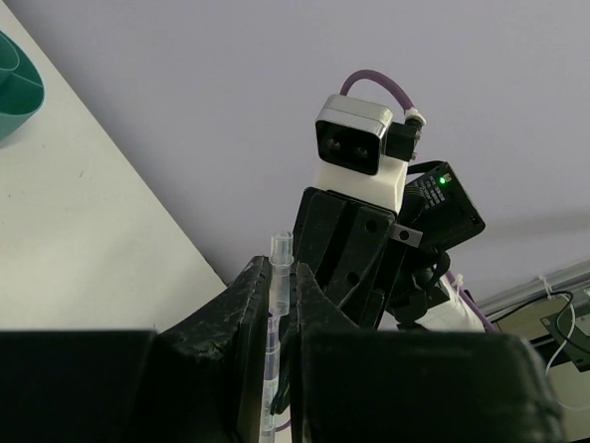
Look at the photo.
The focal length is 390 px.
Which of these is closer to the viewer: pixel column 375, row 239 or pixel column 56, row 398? pixel column 56, row 398
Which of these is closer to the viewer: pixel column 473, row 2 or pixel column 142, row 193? pixel column 473, row 2
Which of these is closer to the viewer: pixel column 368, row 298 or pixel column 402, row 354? pixel column 402, row 354
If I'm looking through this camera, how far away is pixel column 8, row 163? about 0.514 m
